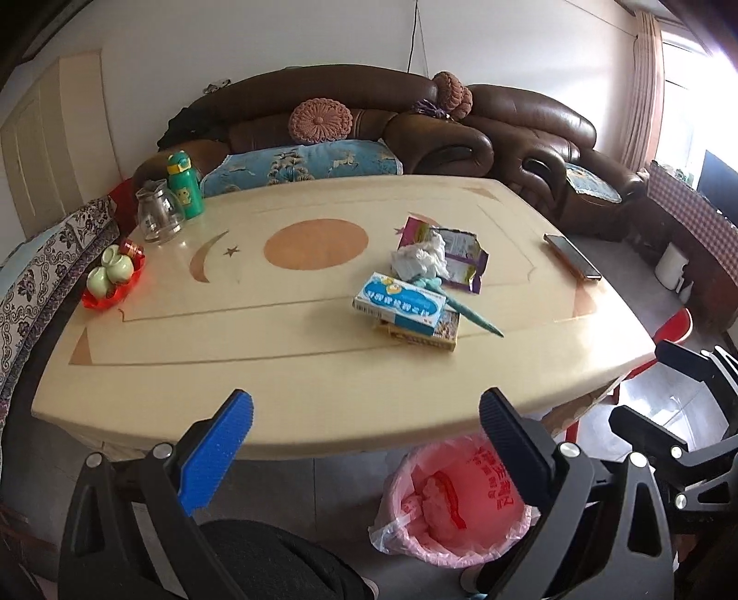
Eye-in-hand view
1. What's the spatial distance between the spot at [505, 450] and the spot at [580, 290]?
A: 157.6cm
B: 53.7cm
C: 92.0cm
B
2. Depth to the spot at [441, 351], please.
A: 35.9cm
B: 59.7cm
C: 21.6cm
A
3. How far away does the spot at [361, 232] sit from the point where this was shot?
A: 32.2cm
B: 18.3cm
C: 56.7cm
C
4. Along the optical axis, what's the offset from the spot at [580, 290] to the spot at [255, 185]?
A: 30.4cm
B: 65.3cm
B
5. What's the z-distance of the spot at [209, 167] from the camera?
A: 218.2cm
B: 116.4cm
C: 62.1cm
D: 409.1cm
B
6. Tell me the distance from the camera to the spot at [206, 498].
A: 6.5cm
B: 3.3cm
A
7. Depth reading at the spot at [505, 450]?
A: 28.5cm
B: 8.1cm
C: 15.2cm
D: 4.3cm
B
8. Can you measure the spot at [441, 351] to the spot at [209, 167]?
A: 144.8cm
B: 91.3cm
A
